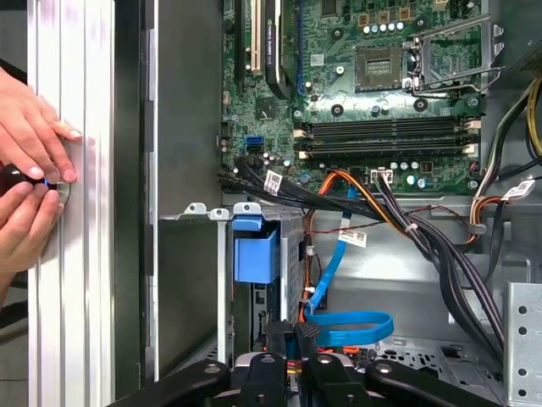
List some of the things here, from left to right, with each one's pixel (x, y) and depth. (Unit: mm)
1. open metal computer case: [132, 286]; 205 mm
2. perforated metal bracket: [196, 209]; 210 mm
3. perforated metal bracket: [246, 208]; 203 mm
4. blue plastic drive latch: [257, 248]; 201 mm
5. green motherboard: [347, 64]; 325 mm
6. blue plastic drive latch: [373, 315]; 215 mm
7. metal CPU socket bracket: [423, 80]; 304 mm
8. black power cable bundle: [447, 259]; 233 mm
9. black power cable bundle: [493, 175]; 286 mm
10. black power cable bundle: [497, 236]; 234 mm
11. perforated metal bracket: [523, 342]; 161 mm

